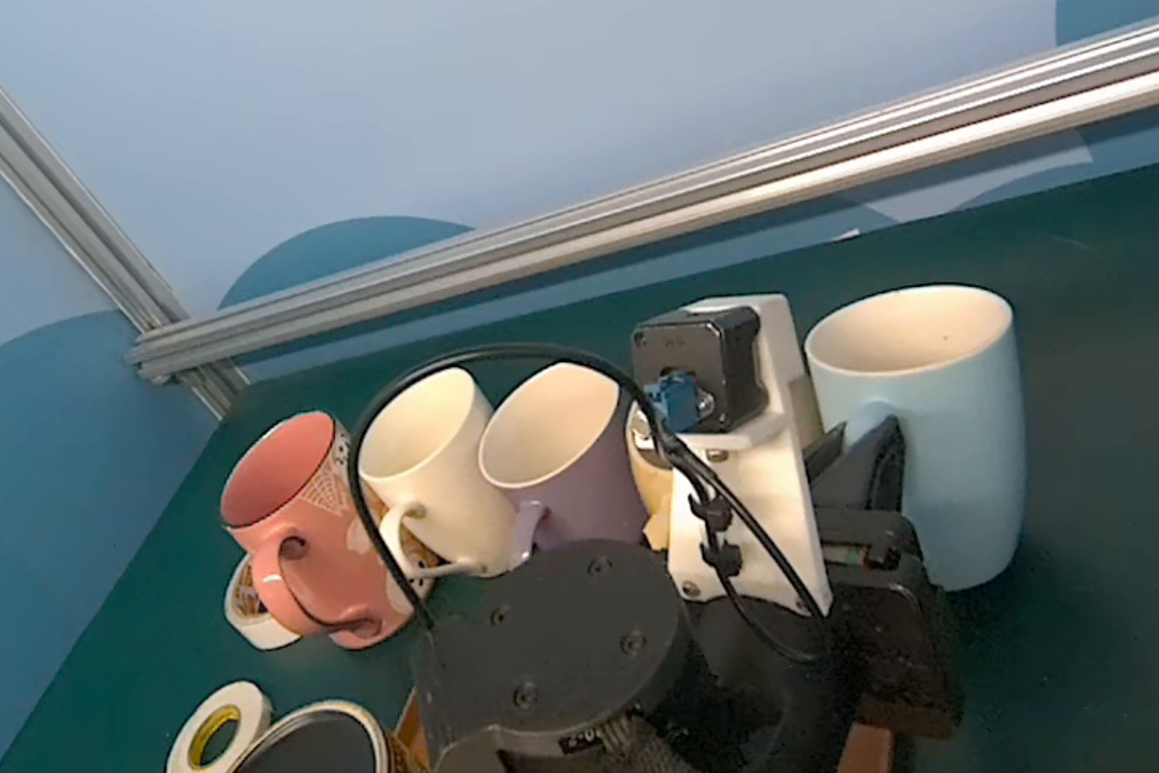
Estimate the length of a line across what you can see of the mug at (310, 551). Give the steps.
True size ≈ 13.1 cm
Opposite edges: (265, 433), (347, 646)
Size in pixels = sqrt((347 - 265)^2 + (646 - 433)^2) = 228 px
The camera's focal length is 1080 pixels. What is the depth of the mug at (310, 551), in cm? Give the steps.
Depth = focal length * true size / size in pixels = 1080 * 13.1 / 228 = 62.1 cm
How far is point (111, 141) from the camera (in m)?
0.87
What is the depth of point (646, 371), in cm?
34.3
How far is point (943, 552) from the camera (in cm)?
43.7
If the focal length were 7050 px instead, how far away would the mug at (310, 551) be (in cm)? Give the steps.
Depth = focal length * true size / size in pixels = 7050 * 13.1 / 228 = 405.1 cm
